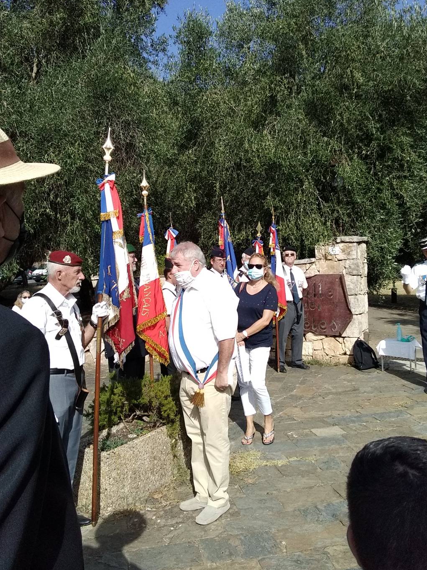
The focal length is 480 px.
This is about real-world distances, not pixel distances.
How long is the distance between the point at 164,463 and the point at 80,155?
751cm

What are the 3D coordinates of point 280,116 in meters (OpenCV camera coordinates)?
(1.76, -4.43, 12.55)

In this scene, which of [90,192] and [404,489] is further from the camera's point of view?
[90,192]

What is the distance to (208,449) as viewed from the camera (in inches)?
159

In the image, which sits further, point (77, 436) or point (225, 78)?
point (225, 78)

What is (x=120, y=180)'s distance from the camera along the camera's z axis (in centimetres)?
1131

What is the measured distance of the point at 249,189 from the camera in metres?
12.4

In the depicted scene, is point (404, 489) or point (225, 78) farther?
point (225, 78)

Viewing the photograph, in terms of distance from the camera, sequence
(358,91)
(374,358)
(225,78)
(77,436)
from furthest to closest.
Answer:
(225,78), (358,91), (374,358), (77,436)

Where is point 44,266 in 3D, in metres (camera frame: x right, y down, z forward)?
(-4.97, -0.55, 14.04)

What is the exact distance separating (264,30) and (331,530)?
12.7m

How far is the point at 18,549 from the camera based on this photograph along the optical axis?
95cm

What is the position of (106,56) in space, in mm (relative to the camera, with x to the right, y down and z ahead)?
(-2543, -5429, 11279)

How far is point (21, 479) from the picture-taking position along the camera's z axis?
37.2 inches

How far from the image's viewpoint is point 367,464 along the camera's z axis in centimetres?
119

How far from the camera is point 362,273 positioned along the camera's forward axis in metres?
9.68

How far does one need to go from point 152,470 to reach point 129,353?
2.59 m

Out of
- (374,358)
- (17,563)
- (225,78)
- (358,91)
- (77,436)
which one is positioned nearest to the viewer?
(17,563)

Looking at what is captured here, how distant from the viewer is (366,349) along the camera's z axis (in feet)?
29.1

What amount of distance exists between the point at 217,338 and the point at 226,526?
145 cm

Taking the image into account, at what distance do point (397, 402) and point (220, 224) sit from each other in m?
4.72

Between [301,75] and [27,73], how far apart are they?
23.0 ft

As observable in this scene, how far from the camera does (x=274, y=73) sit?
513 inches
